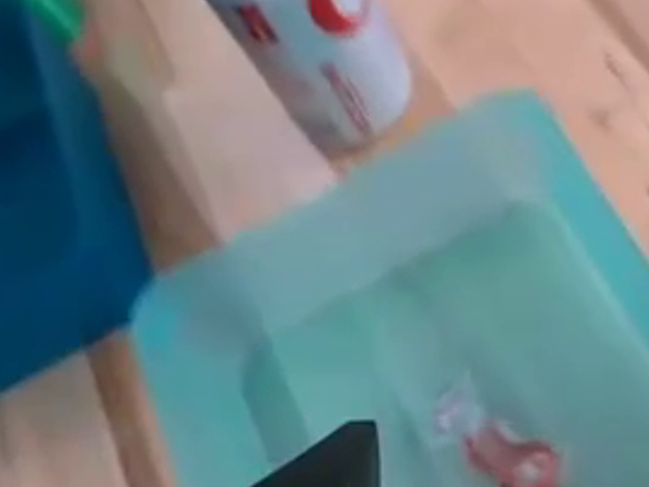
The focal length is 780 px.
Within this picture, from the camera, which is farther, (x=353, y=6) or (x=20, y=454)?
(x=20, y=454)

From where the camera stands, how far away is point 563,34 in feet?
1.290

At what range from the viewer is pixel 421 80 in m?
0.414

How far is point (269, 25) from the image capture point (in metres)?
0.335

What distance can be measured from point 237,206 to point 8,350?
0.126 meters

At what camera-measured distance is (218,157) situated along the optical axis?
44.4cm

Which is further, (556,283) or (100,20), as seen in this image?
(100,20)

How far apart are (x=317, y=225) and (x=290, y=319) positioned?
65mm

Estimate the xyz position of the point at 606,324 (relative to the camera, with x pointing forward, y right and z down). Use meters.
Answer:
(0.319, 0.121, 0.034)

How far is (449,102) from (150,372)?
197mm

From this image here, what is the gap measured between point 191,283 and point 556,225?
160 mm

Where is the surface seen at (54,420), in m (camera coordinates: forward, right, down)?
(0.406, -0.129, 0.088)

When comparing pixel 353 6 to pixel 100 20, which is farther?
pixel 100 20

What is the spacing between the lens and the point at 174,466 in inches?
14.51

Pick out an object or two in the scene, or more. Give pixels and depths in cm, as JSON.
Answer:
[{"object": "red candy", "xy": [505, 464], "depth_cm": 31.0}]

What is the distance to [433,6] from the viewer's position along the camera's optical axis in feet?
1.420

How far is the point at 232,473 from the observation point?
35.6 cm

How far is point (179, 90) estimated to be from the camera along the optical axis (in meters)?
0.477
